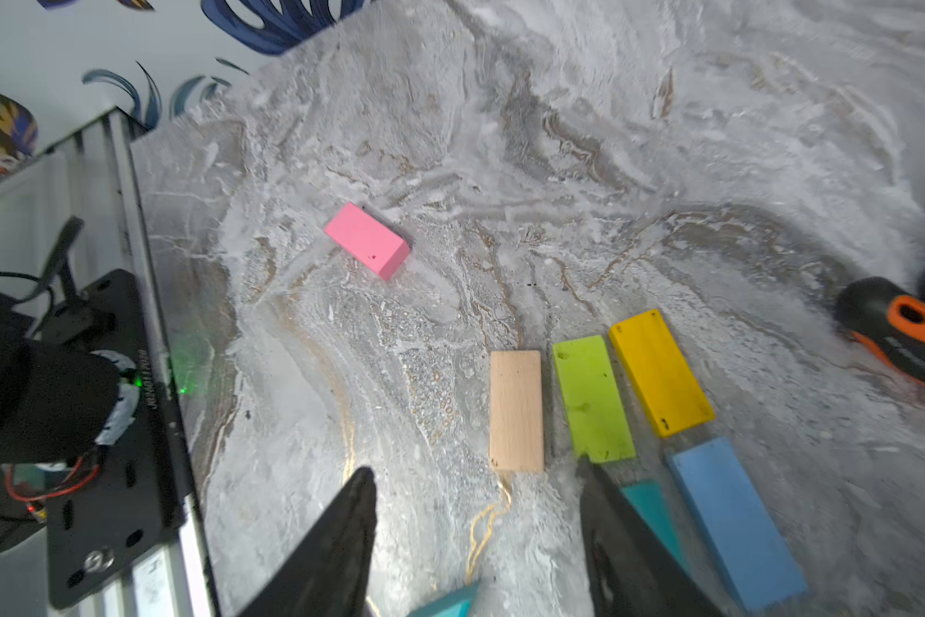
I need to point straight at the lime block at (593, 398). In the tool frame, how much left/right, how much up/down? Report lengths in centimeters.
Right: 6.0 centimeters and down: 6.0 centimeters
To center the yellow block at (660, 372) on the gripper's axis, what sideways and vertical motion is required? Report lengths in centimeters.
Right: 9.7 centimeters and down: 4.9 centimeters
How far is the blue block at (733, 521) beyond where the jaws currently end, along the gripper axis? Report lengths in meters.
0.047 meters
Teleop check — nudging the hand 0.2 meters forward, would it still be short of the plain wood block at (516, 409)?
No
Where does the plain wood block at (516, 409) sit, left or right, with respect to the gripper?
Right
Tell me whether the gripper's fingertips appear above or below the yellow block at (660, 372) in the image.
Below
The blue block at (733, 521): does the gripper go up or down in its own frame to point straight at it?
Down
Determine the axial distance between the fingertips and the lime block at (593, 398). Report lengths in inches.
3.6 inches
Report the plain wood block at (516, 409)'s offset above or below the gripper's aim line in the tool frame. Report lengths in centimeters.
Down: 6.8 centimeters
